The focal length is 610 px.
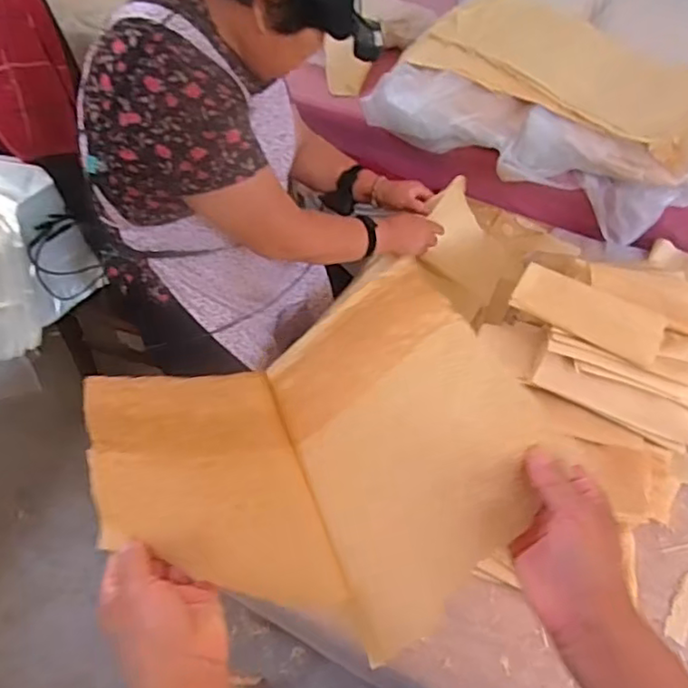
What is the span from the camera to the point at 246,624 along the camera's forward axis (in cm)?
129.8

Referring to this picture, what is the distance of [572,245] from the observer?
4.595 ft

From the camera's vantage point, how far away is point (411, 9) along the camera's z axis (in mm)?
1590

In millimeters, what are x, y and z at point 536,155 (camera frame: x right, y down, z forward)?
(413, -404, 1296)

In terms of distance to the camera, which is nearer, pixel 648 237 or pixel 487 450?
pixel 487 450

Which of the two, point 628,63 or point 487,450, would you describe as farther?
point 628,63

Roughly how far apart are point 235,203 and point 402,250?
14.35 inches

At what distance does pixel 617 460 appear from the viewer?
2.886ft

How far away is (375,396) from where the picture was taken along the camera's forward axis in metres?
0.425

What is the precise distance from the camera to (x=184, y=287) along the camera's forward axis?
1138 mm

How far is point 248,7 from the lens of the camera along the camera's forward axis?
0.983 metres

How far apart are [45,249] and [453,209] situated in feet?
2.693

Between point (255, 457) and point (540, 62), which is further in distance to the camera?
point (540, 62)

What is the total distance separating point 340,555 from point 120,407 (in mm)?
194

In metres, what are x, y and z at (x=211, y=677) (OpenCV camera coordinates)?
(-0.083, 0.212, 0.391)

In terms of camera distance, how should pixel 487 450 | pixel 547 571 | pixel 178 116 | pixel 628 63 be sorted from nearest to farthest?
pixel 547 571 → pixel 487 450 → pixel 178 116 → pixel 628 63

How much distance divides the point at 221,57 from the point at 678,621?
1125mm

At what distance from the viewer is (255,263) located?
3.902ft

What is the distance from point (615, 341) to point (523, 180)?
1.661 feet

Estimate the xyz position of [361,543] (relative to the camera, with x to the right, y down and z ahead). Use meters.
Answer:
(0.013, 0.149, 0.453)

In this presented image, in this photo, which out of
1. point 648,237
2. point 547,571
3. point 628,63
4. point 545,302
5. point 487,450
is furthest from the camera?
point 648,237

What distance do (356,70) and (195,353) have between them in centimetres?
79.7

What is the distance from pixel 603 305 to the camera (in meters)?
1.010
